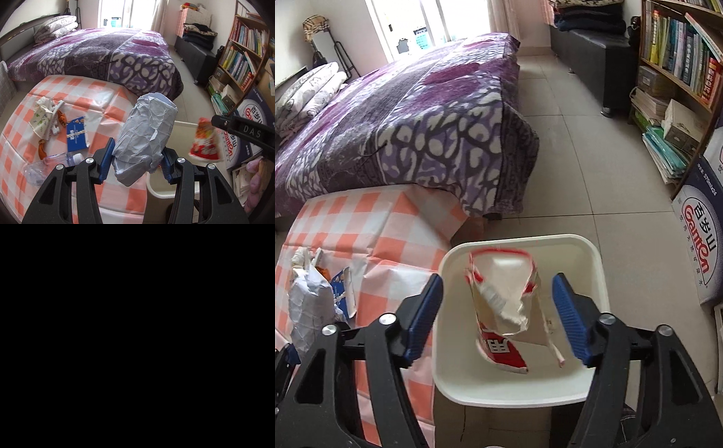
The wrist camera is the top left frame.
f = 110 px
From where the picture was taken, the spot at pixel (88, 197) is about 40 millimetres away.
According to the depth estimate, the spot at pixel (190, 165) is 67 millimetres from the camera.
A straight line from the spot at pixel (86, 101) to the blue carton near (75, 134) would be 123 millimetres long.
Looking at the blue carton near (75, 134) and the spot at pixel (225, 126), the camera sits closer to the spot at pixel (225, 126).
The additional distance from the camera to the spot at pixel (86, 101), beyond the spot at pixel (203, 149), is 159 millimetres.
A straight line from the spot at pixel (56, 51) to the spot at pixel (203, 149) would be 850 millimetres long.
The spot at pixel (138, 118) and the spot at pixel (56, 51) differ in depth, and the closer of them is the spot at pixel (138, 118).
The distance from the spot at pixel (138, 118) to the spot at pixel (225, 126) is 122 millimetres.
